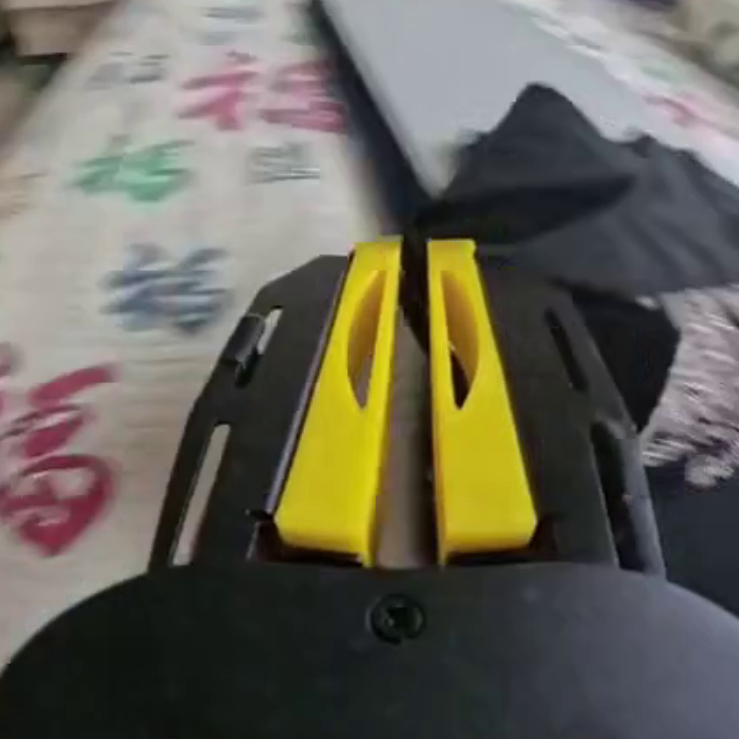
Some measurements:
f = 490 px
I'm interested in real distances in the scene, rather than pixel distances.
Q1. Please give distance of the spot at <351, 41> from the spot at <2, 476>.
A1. 77.6cm

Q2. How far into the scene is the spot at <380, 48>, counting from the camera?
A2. 69.8cm

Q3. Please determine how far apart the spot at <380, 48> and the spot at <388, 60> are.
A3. 5.6cm

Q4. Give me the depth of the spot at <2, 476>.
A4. 26.5cm

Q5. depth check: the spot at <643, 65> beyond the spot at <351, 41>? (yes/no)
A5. yes

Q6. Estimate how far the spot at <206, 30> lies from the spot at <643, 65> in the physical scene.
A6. 101.3cm

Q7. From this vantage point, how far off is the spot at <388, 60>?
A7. 66.9cm

